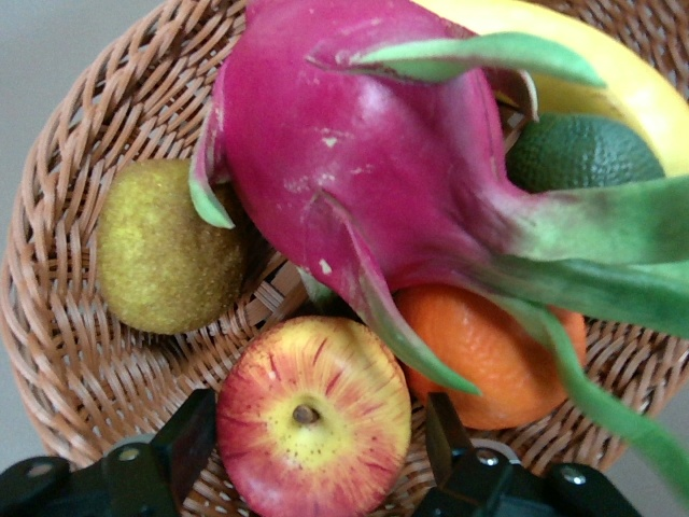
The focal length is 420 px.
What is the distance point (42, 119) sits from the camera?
0.697 ft

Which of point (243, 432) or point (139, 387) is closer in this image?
point (243, 432)

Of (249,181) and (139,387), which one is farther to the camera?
(139,387)

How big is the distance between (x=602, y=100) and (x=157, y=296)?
206mm

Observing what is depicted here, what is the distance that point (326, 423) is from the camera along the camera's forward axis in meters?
0.135

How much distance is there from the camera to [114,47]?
0.516ft

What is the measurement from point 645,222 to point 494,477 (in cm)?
7.3

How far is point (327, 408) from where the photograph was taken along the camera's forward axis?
0.441ft

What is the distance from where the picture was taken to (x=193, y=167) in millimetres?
131

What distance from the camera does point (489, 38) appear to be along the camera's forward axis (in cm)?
9.5

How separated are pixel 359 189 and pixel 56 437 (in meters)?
0.124

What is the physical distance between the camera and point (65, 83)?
216 mm

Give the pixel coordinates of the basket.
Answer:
(65, 355)

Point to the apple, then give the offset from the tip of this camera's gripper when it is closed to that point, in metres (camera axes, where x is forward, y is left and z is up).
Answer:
(313, 425), offset (-0.029, 0.001, 0.009)

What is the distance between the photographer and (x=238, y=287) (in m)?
0.171

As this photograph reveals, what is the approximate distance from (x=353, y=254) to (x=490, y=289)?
1.82 inches

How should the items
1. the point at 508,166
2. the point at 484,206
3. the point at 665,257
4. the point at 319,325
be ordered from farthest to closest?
the point at 508,166 → the point at 319,325 → the point at 484,206 → the point at 665,257

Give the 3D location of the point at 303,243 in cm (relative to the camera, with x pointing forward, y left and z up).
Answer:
(13.0, 1.4, 0.6)

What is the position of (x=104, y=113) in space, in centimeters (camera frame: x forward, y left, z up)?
(15.5, 9.1, 5.6)
